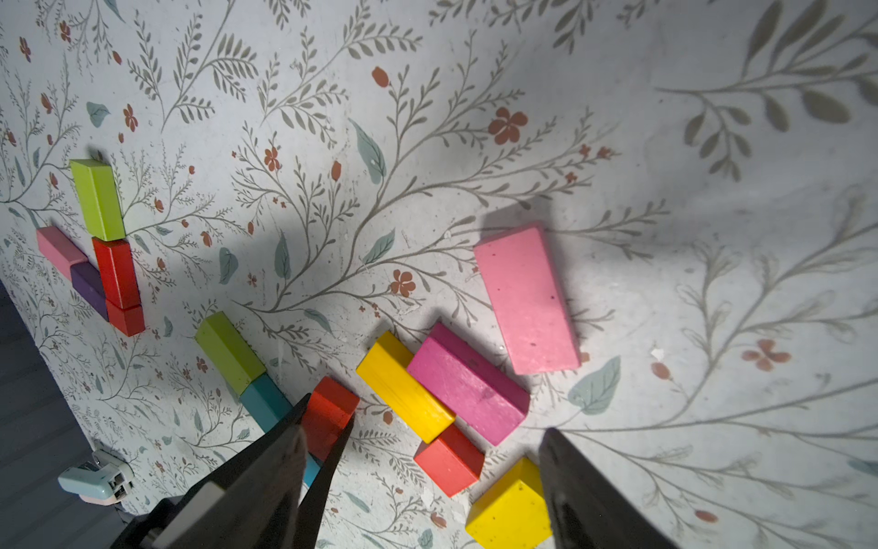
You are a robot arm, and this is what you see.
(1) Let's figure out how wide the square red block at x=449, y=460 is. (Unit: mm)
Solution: roughly 31 mm
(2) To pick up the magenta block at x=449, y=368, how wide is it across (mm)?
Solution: roughly 31 mm
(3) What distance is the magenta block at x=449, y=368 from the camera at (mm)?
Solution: roughly 159 mm
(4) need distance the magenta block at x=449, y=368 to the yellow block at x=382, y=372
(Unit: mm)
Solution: roughly 43 mm
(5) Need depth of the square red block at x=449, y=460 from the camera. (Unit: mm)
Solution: roughly 177 mm
